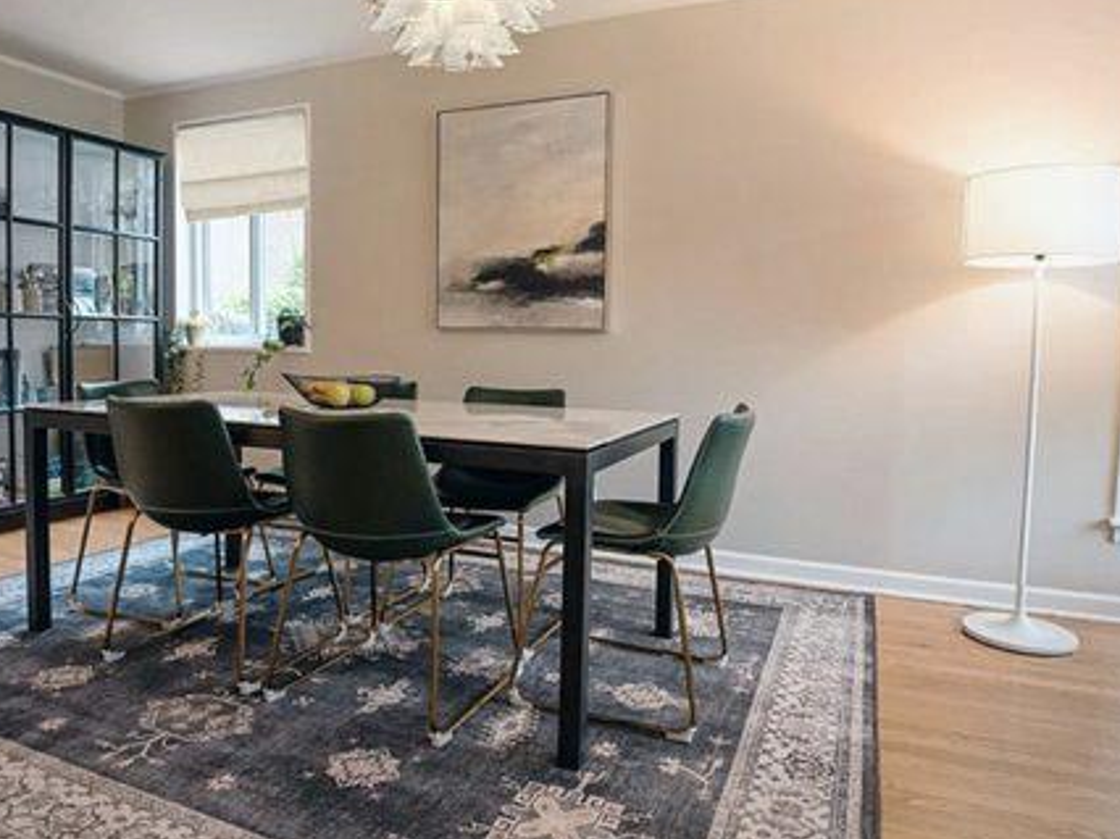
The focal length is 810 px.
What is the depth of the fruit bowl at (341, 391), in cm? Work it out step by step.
Edges: (282, 375), (400, 379)
Physical size ~ 38.8 cm
Apparent size = sqrt((400 - 282)**2 + (379 - 375)**2) = 118 px
Distance from the camera = focal length * physical size / apparent size = 810 * 38.8 / 118 = 266.3 cm
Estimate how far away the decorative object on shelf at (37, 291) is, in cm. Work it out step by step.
Edges: (37, 261), (37, 315)
Physical size ~ 28.2 cm
Apparent size = 315 - 261 = 54 px
Distance from the camera = focal length * physical size / apparent size = 810 * 28.2 / 54 = 423.0 cm
